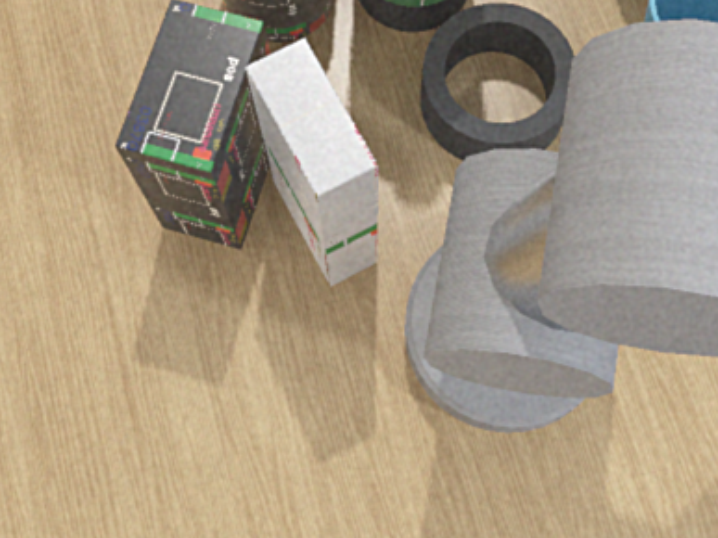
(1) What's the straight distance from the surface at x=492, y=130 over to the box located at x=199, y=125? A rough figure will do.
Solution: 21 cm.
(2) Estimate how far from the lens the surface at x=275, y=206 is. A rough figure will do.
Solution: 81 cm.
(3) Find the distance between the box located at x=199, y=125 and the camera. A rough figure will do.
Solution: 66 cm.
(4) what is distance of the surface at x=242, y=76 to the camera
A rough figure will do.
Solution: 66 cm.
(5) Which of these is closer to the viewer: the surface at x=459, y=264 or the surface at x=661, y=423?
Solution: The surface at x=459, y=264.
